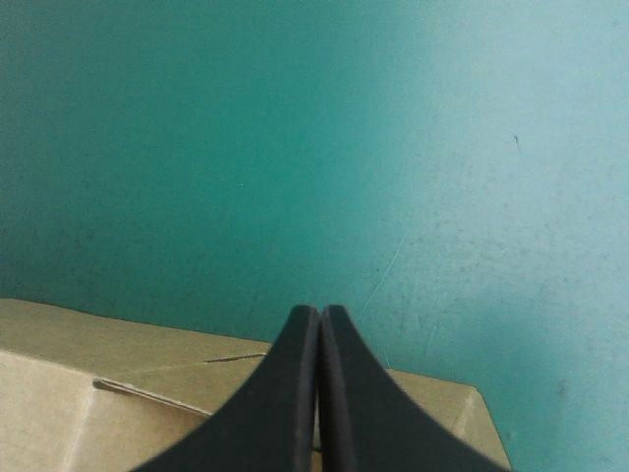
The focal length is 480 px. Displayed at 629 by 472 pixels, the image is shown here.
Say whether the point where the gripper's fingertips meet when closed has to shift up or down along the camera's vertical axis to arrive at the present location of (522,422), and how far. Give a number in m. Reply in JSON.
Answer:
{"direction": "down", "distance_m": 0.083}

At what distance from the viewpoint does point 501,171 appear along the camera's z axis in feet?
0.985

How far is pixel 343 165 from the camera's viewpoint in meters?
0.339

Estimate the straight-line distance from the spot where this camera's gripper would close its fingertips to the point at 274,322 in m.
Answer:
0.219

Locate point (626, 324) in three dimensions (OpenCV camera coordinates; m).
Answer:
(0.167, 0.060, 0.261)

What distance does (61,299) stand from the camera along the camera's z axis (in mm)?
406

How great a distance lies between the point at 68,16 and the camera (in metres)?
0.467

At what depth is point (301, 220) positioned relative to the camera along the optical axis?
1.123ft

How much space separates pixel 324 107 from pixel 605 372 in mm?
237

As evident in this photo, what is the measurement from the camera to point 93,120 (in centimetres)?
43.0

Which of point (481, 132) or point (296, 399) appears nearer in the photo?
point (296, 399)

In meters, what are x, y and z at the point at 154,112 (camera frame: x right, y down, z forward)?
(-0.132, -0.084, 0.407)

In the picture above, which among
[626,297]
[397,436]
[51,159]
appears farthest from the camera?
[51,159]

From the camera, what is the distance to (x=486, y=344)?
28.4 cm

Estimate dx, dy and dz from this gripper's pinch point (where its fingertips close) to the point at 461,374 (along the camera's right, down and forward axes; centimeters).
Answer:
(8.5, 6.2, 16.3)

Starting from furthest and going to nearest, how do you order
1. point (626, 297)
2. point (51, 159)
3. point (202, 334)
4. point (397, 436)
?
point (51, 159) → point (202, 334) → point (626, 297) → point (397, 436)

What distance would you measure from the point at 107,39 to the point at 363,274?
0.320 m

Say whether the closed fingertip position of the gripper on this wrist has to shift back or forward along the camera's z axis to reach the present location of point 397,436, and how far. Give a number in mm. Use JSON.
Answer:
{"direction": "back", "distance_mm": 54}

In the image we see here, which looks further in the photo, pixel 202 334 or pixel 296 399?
pixel 202 334

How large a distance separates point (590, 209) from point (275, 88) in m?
0.227

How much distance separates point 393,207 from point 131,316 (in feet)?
0.718

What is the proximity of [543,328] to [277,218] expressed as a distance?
18.3 centimetres

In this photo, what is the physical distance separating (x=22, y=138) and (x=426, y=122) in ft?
1.226

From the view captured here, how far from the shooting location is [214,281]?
0.358m

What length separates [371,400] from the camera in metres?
0.078

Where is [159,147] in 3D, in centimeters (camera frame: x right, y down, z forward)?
(-12.6, -5.3, 39.9)

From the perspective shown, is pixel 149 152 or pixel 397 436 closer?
pixel 397 436
